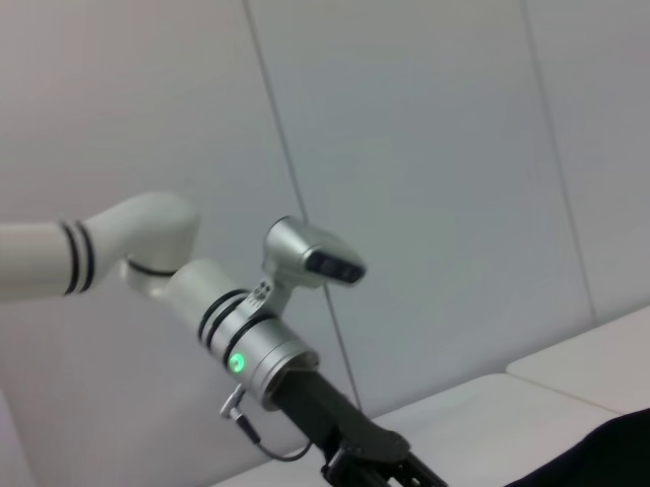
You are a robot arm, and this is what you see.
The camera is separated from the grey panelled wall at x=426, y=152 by 32.5 in.
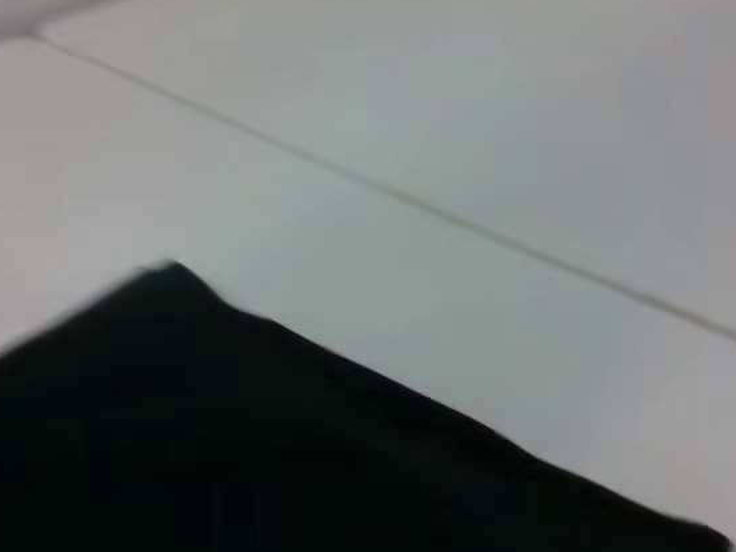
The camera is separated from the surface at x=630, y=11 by 24.9 in.
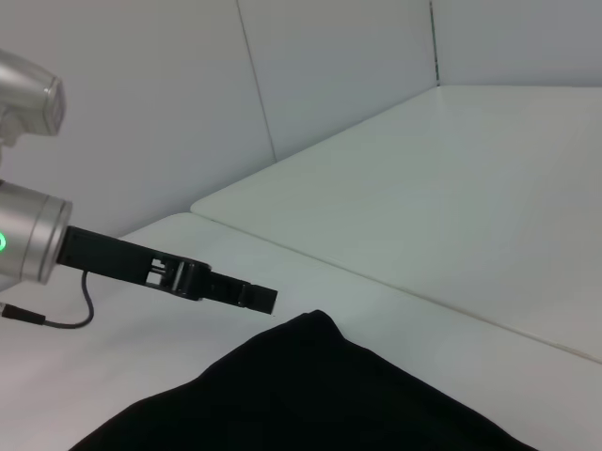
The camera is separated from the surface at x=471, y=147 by 30.4 in.
